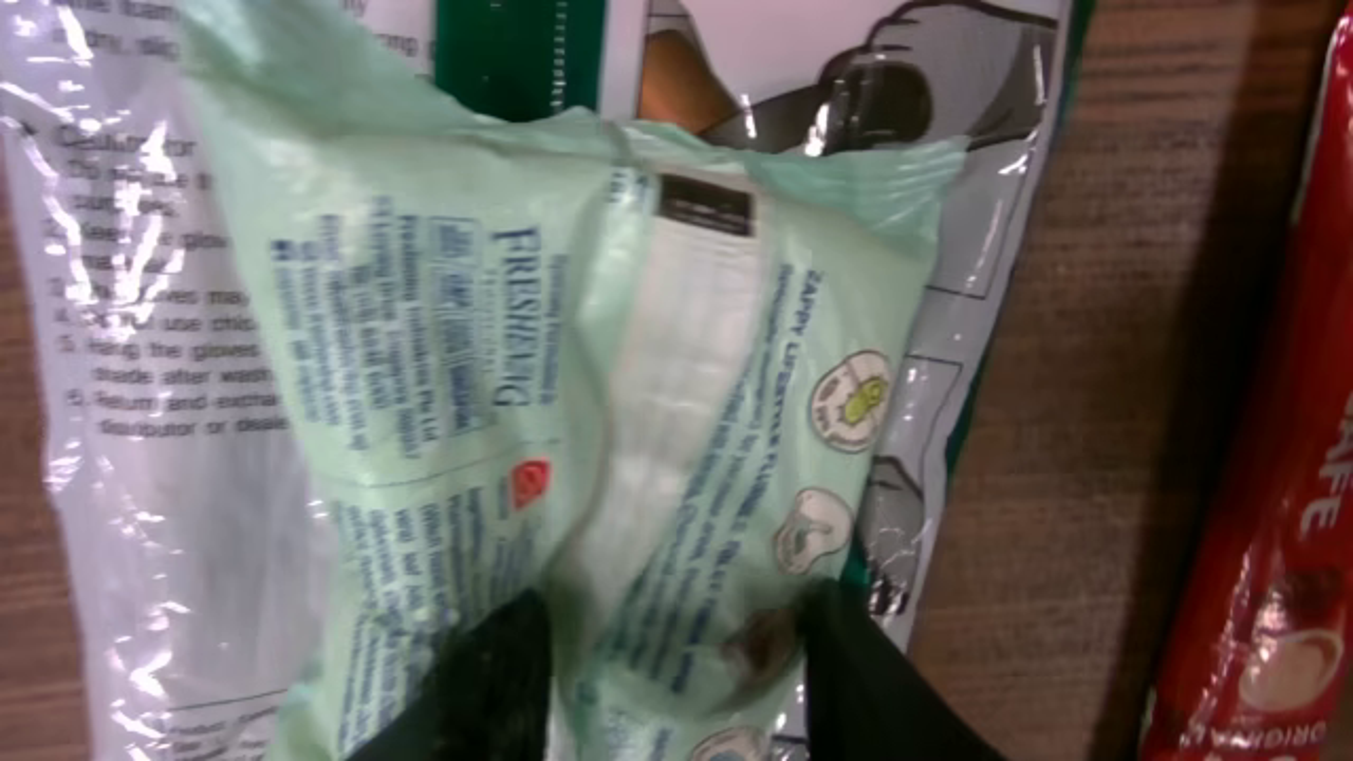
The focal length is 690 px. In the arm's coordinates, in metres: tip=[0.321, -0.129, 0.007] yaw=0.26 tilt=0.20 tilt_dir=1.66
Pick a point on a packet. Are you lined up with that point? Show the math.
Packet: at (1252, 675)
Going straight down, the gripper lands at: (670, 624)
Gap right in the image: about 0.098 m
Gap up in the image: about -0.019 m
Image right, in the arm's axes = (cos(yaw), sin(yaw)) = (cos(0.26), sin(0.26)) = (0.966, 0.257)
Image up, in the arm's axes = (-sin(yaw), cos(yaw)) = (-0.257, 0.966)
Move = gap right * image right + gap up * image up = 0.098 * (0.966, 0.257) + (-0.019) * (-0.257, 0.966) = (0.100, 0.007) m
New position = tip + move = (0.321, -0.129) + (0.100, 0.007) = (0.421, -0.122) m
Length of the move = sqrt(0.100^2 + 0.007^2) = 0.100 m
Lined up (within 0.02 m)? 0.100 >= 0.02, so no
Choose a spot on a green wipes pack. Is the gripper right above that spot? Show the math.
Green wipes pack: at (584, 305)
Going straight down, the gripper lands at: (670, 624)
Gap right in the image: about -0.010 m
Gap up in the image: about 0.045 m
Image right, in the arm's axes = (cos(yaw), sin(yaw)) = (cos(0.26), sin(0.26)) = (0.966, 0.257)
Image up, in the arm's axes = (-sin(yaw), cos(yaw)) = (-0.257, 0.966)
Move = gap right * image right + gap up * image up = -0.010 * (0.966, 0.257) + 0.045 * (-0.257, 0.966) = (-0.021, 0.041) m
New position = tip + move = (0.321, -0.129) + (-0.021, 0.041) = (0.300, -0.088) m
Length of the move = sqrt((-0.021)^2 + 0.041^2) = 0.046 m
Lined up (within 0.02 m)? 0.046 >= 0.02, so no
